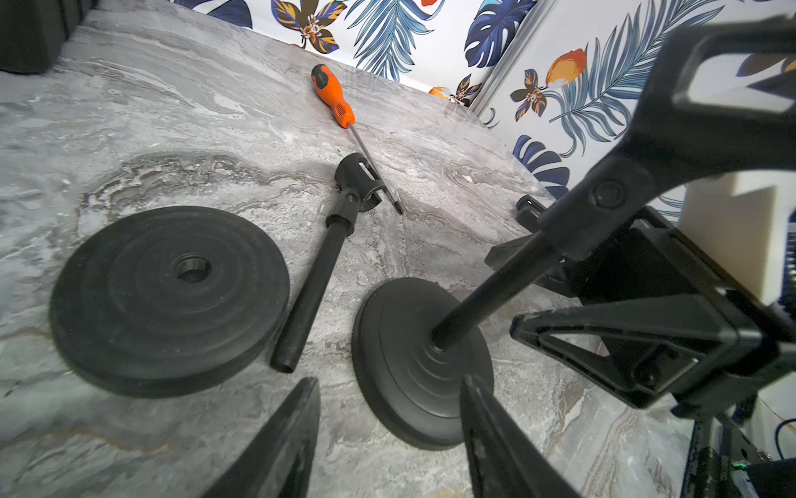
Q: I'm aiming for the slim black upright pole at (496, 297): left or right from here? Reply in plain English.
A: Right, no doubt.
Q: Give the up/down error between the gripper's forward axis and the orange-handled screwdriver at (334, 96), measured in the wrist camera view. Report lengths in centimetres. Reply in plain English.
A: That's 7.4 centimeters up, gripper frame.
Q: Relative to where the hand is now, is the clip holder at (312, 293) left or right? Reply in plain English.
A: Pretty sure it's left.
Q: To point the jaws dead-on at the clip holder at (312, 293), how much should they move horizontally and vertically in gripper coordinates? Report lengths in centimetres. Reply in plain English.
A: Move 5.3 centimeters left and 2.7 centimeters down.
